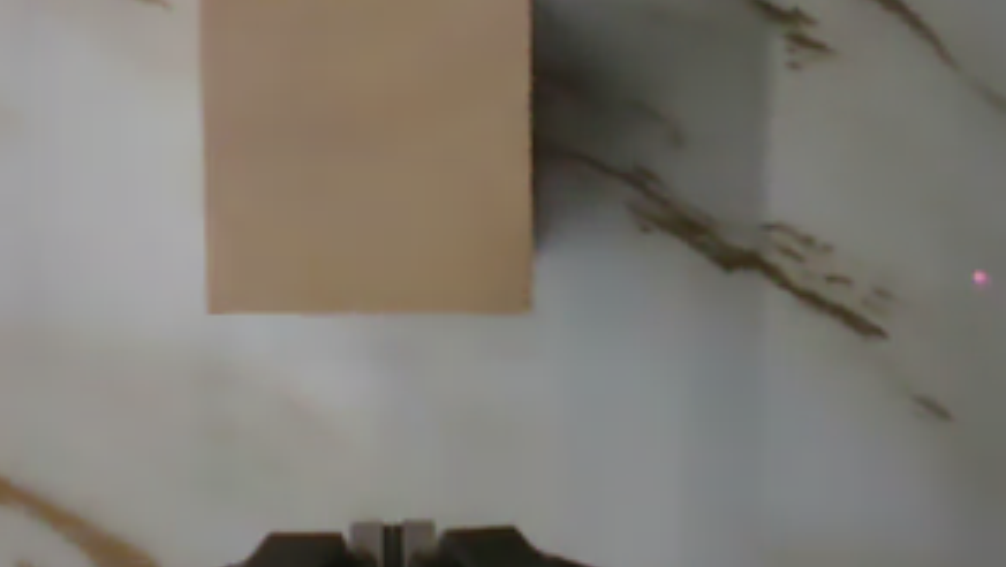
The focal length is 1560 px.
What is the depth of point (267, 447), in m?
0.33
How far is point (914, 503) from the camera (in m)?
0.33
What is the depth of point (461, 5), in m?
0.26
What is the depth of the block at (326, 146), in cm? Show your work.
Real size ≈ 5.6 cm
Edges: (205, 146), (530, 146)
Size in the image = 530 − 205 = 325 px
Depth = focal length × real size ÷ size in the image = 1560 × 5.6 ÷ 325 = 26.9 cm
